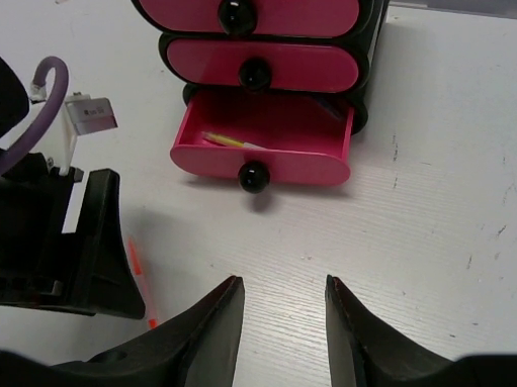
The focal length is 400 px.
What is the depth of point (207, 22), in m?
0.323
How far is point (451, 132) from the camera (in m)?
0.413
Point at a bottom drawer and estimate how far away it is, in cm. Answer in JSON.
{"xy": [296, 134], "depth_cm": 42.1}
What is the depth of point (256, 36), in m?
0.330
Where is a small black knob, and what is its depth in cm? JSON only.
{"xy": [256, 75], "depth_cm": 34.5}
